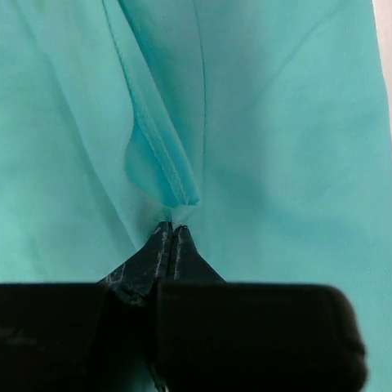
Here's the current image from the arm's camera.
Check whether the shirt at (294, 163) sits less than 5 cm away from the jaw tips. no
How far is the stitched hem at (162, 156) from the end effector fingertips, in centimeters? approx 4.6 cm
